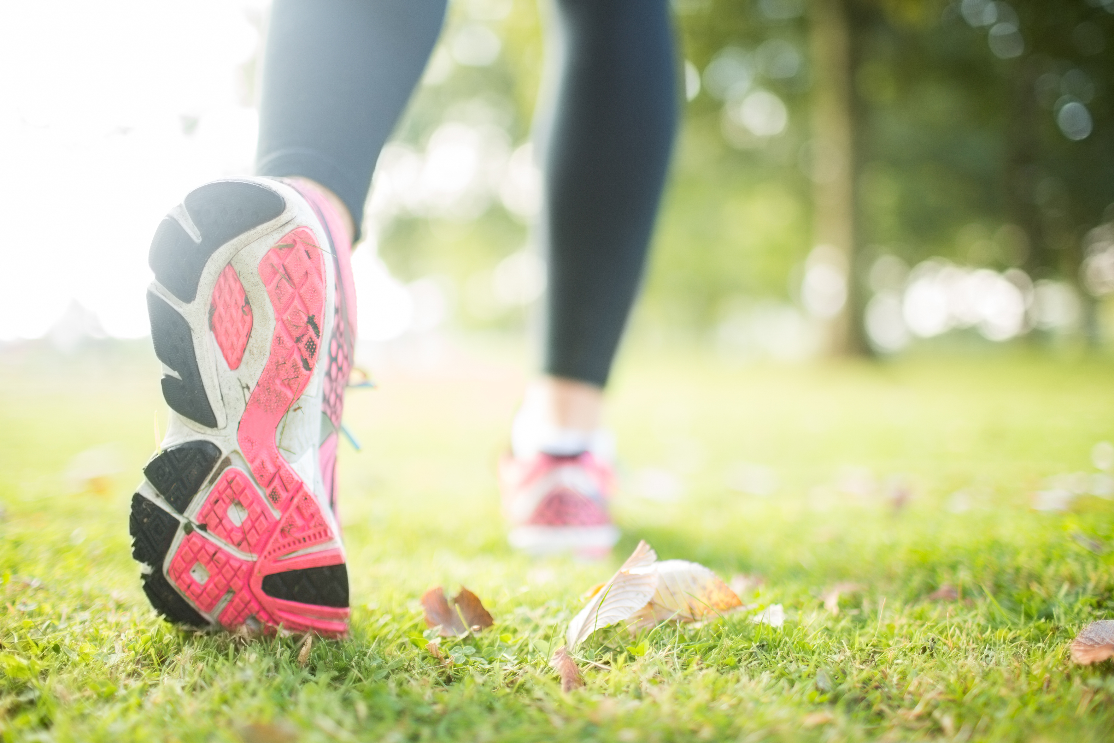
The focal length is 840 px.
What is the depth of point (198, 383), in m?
0.379
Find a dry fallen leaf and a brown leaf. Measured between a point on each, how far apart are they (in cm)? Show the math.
Dry fallen leaf: pixel (653, 595), depth ≈ 40.0 cm
Brown leaf: pixel (687, 594), depth ≈ 41.2 cm
Difference across the image ≈ 1.8 cm
Depth difference = 41.2 - 40.0 = 1.2 cm
Distance = sqrt(difference across the image^2 + depth difference^2) = sqrt(1.8^2 + 1.2^2) = 2.2 cm
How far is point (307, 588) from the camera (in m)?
0.381
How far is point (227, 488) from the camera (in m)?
0.378
